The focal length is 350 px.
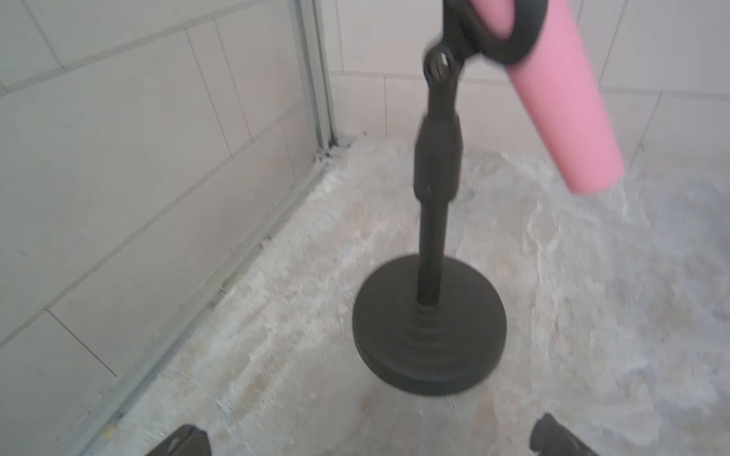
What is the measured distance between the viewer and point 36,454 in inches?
9.76

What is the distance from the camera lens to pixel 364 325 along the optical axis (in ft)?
0.785

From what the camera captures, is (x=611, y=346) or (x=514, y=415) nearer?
(x=514, y=415)

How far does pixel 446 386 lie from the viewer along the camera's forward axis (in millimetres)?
208

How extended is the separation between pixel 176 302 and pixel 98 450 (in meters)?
0.142

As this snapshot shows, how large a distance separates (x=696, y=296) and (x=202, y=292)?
411mm

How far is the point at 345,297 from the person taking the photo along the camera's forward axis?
0.272m

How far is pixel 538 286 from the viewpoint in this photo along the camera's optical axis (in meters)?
0.262

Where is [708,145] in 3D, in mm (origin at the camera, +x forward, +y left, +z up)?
(349, -349, 78)

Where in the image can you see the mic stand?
(429, 327)

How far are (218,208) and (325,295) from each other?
0.166 metres

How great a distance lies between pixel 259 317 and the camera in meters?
0.266

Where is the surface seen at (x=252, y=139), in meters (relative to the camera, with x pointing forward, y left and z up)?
(0.394, 0.125, 0.091)

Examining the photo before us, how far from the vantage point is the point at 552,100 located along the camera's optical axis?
127 mm

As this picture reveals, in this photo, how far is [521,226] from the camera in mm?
308

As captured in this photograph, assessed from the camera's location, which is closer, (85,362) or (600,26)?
(85,362)

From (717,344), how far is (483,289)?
0.147 meters

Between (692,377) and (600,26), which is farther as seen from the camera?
(600,26)
